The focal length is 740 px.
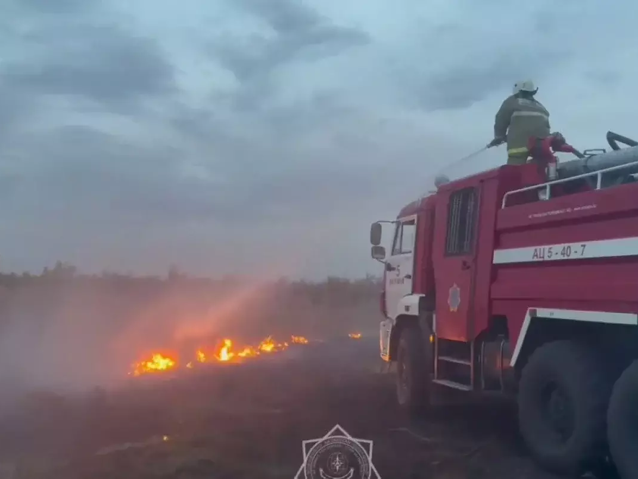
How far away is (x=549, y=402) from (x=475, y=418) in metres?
3.15

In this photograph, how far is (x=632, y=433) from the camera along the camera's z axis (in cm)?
624

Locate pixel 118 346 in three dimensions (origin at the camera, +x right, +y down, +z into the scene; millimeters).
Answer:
(-6526, 3497, 23935)

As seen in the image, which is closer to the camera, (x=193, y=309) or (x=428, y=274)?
(x=428, y=274)

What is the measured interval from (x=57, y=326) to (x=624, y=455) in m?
24.5

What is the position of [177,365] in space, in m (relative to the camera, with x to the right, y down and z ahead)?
(-3.49, 3.13, 18.17)

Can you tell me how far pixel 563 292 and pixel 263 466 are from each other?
352cm

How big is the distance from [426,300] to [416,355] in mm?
812

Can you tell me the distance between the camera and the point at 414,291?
11.2 metres

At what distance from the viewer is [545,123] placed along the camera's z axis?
9.88 metres

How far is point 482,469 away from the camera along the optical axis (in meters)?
7.52

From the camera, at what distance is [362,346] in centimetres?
2482

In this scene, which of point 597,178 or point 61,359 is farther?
point 61,359

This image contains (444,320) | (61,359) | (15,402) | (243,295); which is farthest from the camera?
(243,295)

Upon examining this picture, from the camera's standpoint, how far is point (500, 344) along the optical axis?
8746 mm

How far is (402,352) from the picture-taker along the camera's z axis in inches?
451

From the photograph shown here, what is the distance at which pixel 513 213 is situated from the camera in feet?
27.6

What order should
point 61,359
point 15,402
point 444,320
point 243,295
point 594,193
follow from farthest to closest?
point 243,295 > point 61,359 > point 15,402 > point 444,320 > point 594,193

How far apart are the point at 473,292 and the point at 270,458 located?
10.6 ft

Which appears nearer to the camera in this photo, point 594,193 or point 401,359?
point 594,193

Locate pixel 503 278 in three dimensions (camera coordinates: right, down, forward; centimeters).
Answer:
(215, 46, 859)

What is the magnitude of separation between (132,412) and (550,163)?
676cm

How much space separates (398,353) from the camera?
11718mm
